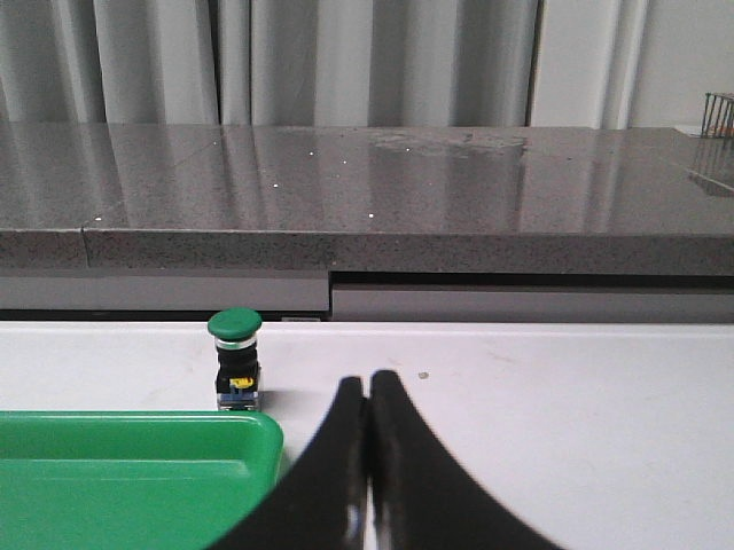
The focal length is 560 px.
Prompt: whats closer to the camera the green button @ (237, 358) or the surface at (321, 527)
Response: The surface at (321, 527)

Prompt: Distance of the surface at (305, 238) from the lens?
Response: Roughly 52.3cm

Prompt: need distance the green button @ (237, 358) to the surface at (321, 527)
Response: Roughly 35.2cm

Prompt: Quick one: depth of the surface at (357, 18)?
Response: Roughly 104.0cm

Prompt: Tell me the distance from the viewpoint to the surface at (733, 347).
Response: Roughly 52.8cm

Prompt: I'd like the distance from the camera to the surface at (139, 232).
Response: Roughly 52.1cm

